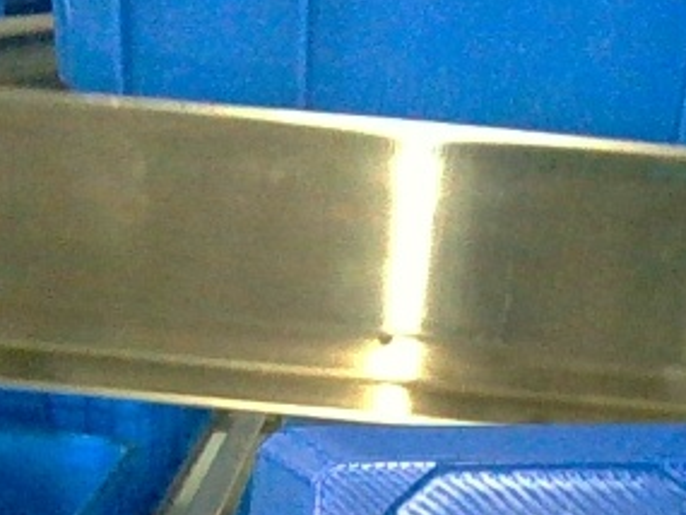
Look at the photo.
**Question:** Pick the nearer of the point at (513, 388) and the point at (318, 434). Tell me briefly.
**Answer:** The point at (318, 434) sits closer.

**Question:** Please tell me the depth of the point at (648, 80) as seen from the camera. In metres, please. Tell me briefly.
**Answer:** 0.337 m, roughly.

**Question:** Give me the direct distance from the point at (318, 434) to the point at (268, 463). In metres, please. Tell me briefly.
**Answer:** About 0.004 m, straight-line.

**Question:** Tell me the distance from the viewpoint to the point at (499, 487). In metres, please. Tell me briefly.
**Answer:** Approximately 0.069 m.

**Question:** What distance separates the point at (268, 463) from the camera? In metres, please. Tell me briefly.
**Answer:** Depth: 0.074 m.

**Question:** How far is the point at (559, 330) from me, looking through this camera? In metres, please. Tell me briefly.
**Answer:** Approximately 0.310 m.

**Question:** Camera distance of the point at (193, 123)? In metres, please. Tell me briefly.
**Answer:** Approximately 0.307 m.

